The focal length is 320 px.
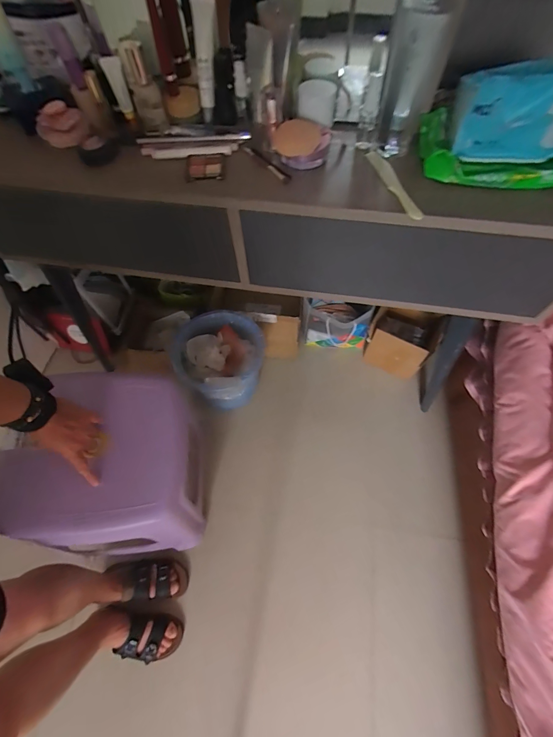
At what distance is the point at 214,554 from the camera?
95.6 cm

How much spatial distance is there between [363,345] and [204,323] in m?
0.563

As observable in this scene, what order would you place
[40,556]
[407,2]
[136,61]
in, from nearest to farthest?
[407,2] → [136,61] → [40,556]

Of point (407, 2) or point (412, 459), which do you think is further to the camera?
point (412, 459)

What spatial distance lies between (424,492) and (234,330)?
761 mm

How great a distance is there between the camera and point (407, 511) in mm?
943

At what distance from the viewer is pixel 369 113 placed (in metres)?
0.480

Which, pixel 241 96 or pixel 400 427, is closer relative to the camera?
pixel 241 96

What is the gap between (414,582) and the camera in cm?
88.1

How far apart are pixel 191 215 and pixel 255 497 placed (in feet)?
2.634

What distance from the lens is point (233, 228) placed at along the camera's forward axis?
20.87 inches

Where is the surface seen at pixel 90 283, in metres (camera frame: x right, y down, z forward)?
(-0.729, -0.333, 1.265)

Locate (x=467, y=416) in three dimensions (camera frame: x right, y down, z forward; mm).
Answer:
(583, 146, 985)

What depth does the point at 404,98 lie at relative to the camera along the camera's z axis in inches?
17.33

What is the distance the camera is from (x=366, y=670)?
826mm

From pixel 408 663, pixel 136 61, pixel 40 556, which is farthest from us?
pixel 408 663

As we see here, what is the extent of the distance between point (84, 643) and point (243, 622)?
398 mm

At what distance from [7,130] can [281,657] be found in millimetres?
1334

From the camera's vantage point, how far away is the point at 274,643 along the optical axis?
87.7cm

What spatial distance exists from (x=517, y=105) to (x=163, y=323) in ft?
3.683

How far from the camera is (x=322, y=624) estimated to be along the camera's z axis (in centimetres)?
88.7

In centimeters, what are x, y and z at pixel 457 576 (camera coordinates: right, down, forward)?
(48.3, 55.5, 85.9)
